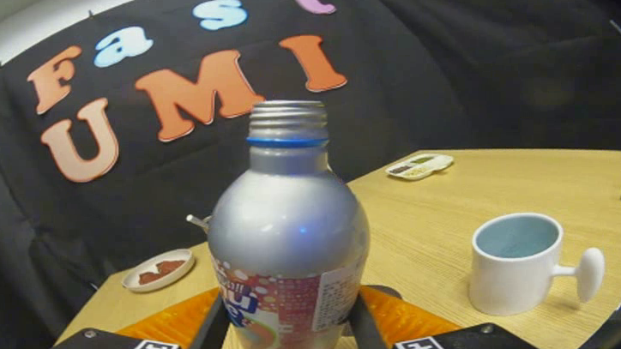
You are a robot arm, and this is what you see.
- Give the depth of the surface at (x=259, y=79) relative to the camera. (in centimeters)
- Its depth is about 74.8 centimeters.
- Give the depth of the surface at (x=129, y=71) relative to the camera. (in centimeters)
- Its depth is about 63.9 centimeters.
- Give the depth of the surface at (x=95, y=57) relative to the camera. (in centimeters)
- Its depth is about 59.5 centimeters.
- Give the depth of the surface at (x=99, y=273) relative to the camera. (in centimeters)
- Its depth is about 66.2 centimeters.
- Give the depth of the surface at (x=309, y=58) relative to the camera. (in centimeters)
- Its depth is about 77.5 centimeters.
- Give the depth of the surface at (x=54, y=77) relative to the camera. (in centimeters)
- Its depth is about 55.8 centimeters.
